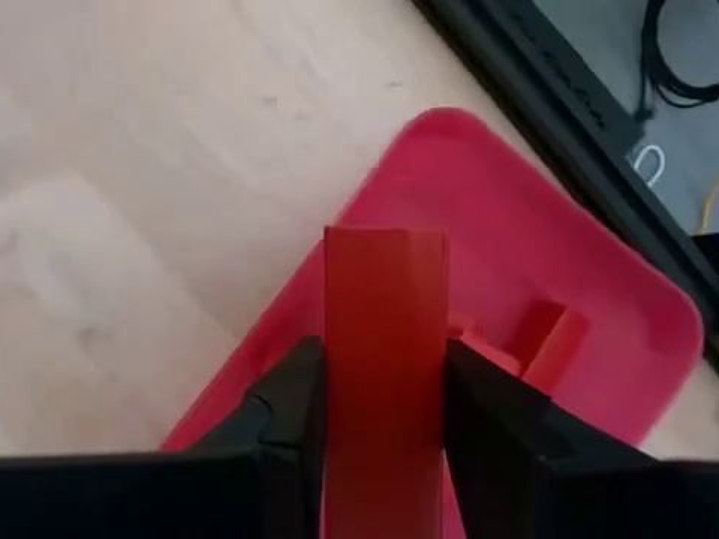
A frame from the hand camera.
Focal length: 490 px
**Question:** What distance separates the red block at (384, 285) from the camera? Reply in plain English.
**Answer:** The camera is separated from the red block at (384, 285) by 9.0 centimetres.

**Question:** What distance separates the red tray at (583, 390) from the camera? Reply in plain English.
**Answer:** The camera is separated from the red tray at (583, 390) by 19.6 centimetres.

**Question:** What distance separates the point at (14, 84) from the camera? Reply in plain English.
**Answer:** The camera is separated from the point at (14, 84) by 19.2 centimetres.

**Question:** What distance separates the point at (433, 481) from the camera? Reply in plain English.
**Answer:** The camera is separated from the point at (433, 481) by 9.2 centimetres.

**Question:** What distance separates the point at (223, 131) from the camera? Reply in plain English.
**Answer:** The camera is separated from the point at (223, 131) by 20.6 centimetres.

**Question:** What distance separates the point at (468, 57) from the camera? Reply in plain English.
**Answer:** The camera is separated from the point at (468, 57) by 22.4 centimetres.

